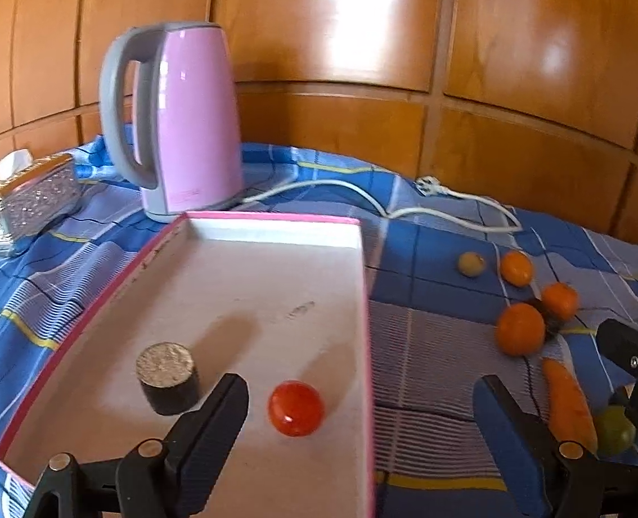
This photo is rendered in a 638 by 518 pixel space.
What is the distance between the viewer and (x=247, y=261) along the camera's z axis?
31.4cm

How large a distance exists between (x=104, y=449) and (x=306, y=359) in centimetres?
13.7

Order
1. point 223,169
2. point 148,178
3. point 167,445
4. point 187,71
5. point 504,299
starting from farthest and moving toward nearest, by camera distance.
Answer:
1. point 223,169
2. point 148,178
3. point 187,71
4. point 504,299
5. point 167,445

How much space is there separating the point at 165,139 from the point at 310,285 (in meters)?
0.238

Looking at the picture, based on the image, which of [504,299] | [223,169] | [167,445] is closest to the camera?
[167,445]

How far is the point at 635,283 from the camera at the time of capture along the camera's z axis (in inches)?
12.66

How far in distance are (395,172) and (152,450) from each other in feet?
1.681

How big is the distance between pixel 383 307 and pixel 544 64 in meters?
0.471

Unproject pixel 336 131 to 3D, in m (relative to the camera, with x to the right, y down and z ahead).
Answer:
(0.025, -0.206, 0.534)

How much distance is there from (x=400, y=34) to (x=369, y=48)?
53 millimetres

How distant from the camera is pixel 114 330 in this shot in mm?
216

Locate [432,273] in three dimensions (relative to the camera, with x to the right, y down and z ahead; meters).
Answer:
(0.109, 0.013, 0.320)

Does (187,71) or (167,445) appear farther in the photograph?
(187,71)

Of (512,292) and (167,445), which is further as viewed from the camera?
(512,292)

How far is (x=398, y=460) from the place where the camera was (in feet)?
0.491

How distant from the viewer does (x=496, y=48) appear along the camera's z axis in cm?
40.4

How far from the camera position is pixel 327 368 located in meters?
0.204

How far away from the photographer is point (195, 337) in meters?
0.224

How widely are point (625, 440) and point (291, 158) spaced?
547 mm

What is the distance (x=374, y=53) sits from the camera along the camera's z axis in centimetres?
45.9

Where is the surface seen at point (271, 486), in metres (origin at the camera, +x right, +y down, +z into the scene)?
(-0.025, 0.104, 0.135)

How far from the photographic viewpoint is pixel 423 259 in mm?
340

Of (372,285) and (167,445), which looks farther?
(372,285)
